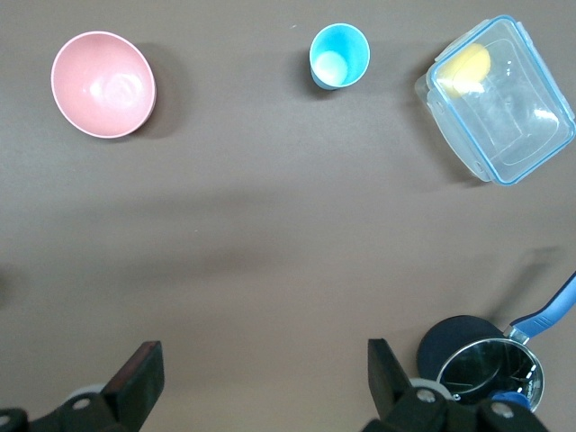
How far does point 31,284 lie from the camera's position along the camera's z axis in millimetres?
567

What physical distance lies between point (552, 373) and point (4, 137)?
1.000m

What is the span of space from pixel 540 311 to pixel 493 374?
5.44 inches

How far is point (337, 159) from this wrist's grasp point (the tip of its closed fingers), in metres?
0.420

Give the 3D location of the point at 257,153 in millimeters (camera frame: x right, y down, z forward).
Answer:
(-50, -99, 541)

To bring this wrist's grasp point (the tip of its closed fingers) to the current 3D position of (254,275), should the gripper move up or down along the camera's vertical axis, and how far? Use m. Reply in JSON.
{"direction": "down", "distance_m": 0.037}

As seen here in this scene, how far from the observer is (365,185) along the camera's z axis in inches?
21.88

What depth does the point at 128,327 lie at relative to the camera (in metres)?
0.586

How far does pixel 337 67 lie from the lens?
51.2cm

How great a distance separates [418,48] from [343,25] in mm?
143

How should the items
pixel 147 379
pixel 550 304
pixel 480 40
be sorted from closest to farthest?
pixel 147 379 < pixel 480 40 < pixel 550 304

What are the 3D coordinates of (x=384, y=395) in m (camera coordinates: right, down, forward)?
(0.033, 0.063, 0.122)

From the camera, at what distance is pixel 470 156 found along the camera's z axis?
1.618 feet

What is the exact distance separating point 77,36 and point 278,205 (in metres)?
0.355

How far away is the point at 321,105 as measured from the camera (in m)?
0.531

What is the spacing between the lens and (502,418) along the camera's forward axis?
91 millimetres

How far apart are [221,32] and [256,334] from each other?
48.1 cm

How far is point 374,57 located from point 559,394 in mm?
686

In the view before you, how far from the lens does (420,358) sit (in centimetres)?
59.8

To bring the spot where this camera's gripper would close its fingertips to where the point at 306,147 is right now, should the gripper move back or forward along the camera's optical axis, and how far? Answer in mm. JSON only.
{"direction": "forward", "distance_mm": 377}

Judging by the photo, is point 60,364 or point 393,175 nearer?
point 393,175

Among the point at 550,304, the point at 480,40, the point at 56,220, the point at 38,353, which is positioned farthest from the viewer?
the point at 38,353

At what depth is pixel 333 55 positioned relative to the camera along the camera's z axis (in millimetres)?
509

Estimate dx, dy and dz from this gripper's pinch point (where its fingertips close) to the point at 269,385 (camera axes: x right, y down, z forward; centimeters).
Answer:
(-2.6, 23.9, 45.2)

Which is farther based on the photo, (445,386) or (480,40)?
(445,386)

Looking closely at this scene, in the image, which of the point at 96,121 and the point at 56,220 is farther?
the point at 56,220

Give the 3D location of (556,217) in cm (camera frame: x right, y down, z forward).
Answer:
(44.4, 0.0, 57.5)
